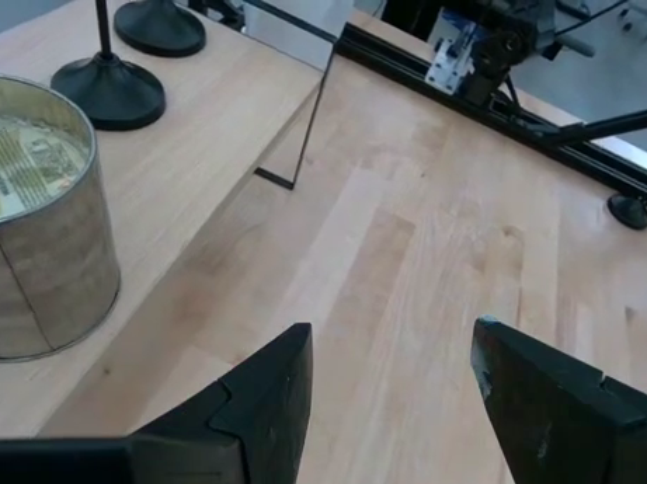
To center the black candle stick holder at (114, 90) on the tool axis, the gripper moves 6 in to the left and 2 in up.
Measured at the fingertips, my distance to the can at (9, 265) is 5 in.
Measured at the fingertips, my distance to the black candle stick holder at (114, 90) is 11 in.
